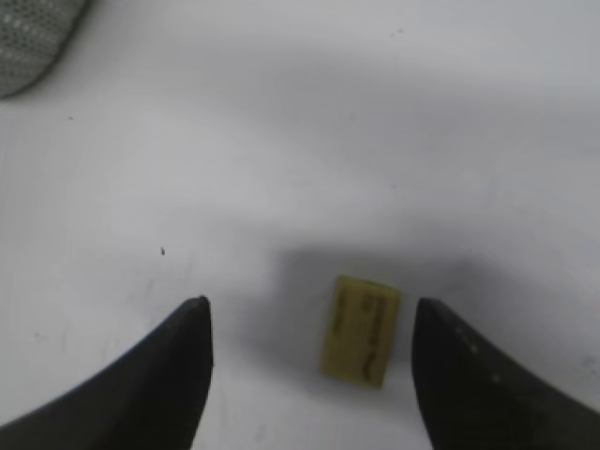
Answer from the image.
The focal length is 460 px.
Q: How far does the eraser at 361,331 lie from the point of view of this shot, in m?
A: 0.155
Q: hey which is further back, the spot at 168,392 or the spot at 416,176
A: spot at 416,176
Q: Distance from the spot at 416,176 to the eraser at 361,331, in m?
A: 0.057
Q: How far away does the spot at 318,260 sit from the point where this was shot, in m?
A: 0.165
